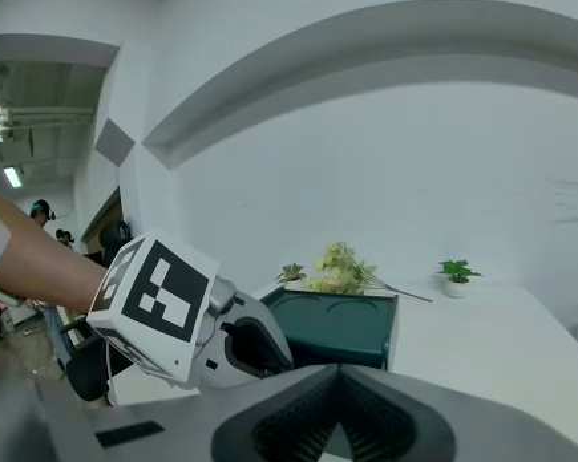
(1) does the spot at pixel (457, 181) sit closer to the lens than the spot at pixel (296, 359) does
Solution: No.
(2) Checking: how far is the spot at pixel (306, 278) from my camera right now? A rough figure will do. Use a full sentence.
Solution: The distance from the camera to the spot at pixel (306, 278) is 560 mm.
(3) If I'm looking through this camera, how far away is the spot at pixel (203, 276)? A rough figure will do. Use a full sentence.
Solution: From where the picture was taken, the spot at pixel (203, 276) is about 155 mm away.
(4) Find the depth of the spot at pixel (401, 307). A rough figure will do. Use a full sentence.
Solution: The spot at pixel (401, 307) lies at roughly 366 mm from the camera.
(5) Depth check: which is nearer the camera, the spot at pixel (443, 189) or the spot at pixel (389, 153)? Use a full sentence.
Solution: Between the spot at pixel (443, 189) and the spot at pixel (389, 153), the lens is nearest to the spot at pixel (443, 189).
